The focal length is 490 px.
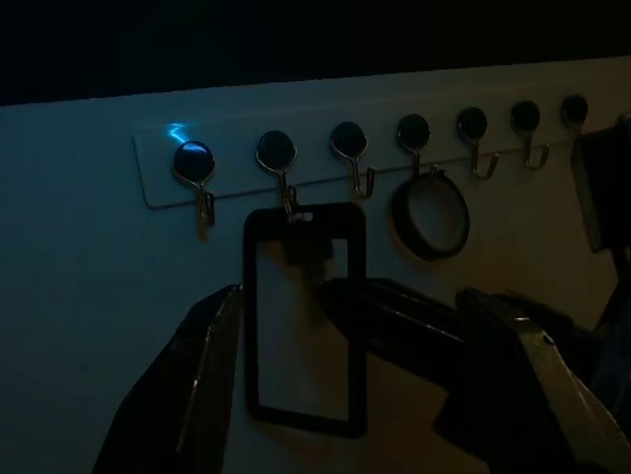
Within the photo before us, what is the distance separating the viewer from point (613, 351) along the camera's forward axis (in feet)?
0.520

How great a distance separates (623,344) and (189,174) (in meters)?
0.187

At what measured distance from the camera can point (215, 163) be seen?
23.7 cm

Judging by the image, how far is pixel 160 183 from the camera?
22.8 centimetres

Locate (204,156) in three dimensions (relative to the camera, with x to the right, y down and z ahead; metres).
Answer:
(-0.053, -0.038, 0.235)

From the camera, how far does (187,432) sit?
0.228ft

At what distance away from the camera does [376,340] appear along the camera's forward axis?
190mm

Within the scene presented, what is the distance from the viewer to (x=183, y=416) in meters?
0.071

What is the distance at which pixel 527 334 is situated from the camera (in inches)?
3.27

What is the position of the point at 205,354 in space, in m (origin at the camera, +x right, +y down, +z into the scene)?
(-0.018, 0.020, 0.082)

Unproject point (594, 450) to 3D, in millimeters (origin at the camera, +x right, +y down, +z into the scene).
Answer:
(38, 29, 66)

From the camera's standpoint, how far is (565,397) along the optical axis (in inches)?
2.85

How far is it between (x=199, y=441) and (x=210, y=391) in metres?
0.010

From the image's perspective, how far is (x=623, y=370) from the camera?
157mm
